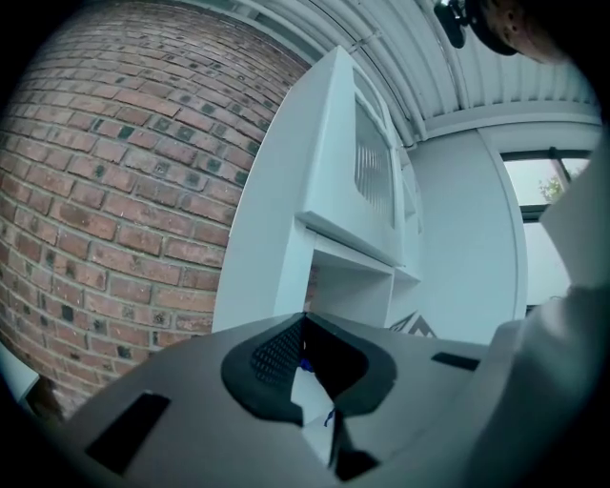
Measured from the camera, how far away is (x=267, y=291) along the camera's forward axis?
11.6cm

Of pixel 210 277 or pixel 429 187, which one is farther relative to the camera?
pixel 429 187

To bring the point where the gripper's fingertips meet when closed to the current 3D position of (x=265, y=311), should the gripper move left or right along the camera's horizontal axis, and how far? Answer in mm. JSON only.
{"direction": "left", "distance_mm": 43}

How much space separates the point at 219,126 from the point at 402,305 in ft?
4.067

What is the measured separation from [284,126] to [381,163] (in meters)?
0.209

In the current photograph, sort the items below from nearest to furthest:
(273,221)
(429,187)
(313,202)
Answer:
(313,202)
(273,221)
(429,187)

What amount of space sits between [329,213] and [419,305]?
993 mm

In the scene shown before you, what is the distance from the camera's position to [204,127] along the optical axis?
0.954ft

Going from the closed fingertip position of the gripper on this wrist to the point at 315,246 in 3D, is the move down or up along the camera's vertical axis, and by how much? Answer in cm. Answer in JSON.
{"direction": "up", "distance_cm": 5.1}

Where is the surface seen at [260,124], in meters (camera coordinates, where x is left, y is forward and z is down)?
(0.153, 0.404, -0.416)

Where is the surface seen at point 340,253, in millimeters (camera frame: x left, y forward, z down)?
(-40, 158, 11)

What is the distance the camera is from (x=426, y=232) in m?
0.882

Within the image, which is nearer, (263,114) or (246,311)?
(246,311)

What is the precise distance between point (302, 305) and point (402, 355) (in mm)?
87

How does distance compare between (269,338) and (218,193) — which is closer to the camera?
(269,338)

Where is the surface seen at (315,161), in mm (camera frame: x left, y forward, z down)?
(-10, 116, -72)

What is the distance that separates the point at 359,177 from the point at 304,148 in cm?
8.7

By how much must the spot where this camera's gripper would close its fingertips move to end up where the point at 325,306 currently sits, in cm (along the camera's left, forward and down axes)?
(-5.4, 29.1, 13.3)

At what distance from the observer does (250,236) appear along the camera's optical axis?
0.612 feet

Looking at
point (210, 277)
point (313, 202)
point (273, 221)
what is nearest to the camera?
point (313, 202)

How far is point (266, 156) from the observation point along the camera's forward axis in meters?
0.253

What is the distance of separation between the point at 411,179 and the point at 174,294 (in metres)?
1.072

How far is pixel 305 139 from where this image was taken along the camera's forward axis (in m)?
0.143

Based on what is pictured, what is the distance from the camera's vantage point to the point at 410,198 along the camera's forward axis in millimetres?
512

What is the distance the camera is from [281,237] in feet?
0.396

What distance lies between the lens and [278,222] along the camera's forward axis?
132 mm

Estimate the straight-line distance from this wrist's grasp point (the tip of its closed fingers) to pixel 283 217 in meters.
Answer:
0.083
